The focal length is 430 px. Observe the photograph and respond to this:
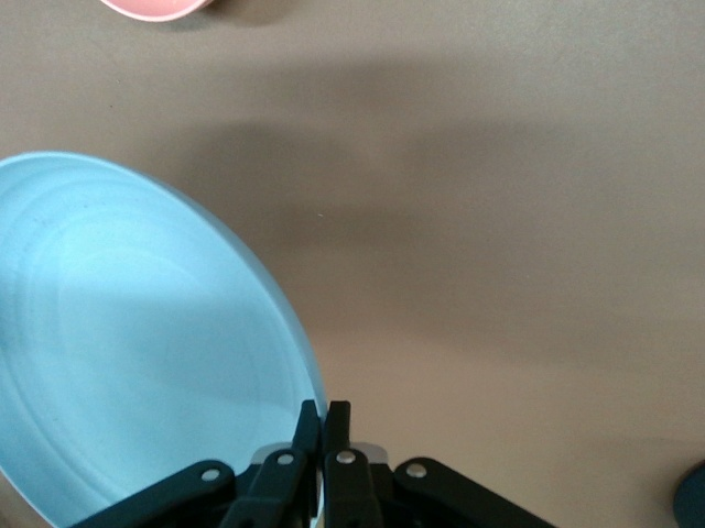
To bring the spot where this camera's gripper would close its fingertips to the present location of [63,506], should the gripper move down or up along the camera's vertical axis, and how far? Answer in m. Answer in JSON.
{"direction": "down", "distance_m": 0.058}

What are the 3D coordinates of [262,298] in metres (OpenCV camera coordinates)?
(-0.032, 0.012, 0.149)

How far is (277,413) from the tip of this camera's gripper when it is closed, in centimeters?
2.2

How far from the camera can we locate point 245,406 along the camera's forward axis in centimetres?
17.7

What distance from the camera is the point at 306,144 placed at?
1.152 feet

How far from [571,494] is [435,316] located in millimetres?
262

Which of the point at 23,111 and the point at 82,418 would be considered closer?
the point at 82,418

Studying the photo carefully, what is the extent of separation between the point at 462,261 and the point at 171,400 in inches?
10.05

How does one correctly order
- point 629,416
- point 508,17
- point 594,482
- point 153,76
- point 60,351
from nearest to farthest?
point 60,351 < point 508,17 < point 153,76 < point 629,416 < point 594,482

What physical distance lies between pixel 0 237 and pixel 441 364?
0.351 metres

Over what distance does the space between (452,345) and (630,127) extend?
0.228 metres

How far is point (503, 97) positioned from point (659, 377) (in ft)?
0.922

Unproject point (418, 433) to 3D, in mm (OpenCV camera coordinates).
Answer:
(68, 184, 463)

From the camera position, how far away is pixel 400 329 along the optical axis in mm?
408

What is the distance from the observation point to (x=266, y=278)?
14.7 centimetres

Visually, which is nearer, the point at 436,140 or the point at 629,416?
the point at 436,140

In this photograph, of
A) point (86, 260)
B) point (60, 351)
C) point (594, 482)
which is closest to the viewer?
point (86, 260)

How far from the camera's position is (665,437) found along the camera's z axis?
0.397 meters

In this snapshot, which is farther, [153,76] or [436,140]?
[153,76]

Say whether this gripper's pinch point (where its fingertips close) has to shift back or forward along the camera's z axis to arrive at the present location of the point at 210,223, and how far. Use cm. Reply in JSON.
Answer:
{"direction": "back", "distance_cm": 2.2}

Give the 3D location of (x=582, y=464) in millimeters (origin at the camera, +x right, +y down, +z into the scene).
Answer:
(233, 205, 434)

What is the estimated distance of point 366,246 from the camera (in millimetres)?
379

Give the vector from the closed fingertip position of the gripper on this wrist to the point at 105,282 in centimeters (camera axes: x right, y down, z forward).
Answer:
(-9.0, -5.3, 0.7)

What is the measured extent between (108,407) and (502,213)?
0.294 meters

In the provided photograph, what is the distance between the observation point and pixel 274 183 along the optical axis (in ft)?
1.220

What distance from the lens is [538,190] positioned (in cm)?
32.6

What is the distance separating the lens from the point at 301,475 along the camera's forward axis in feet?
0.363
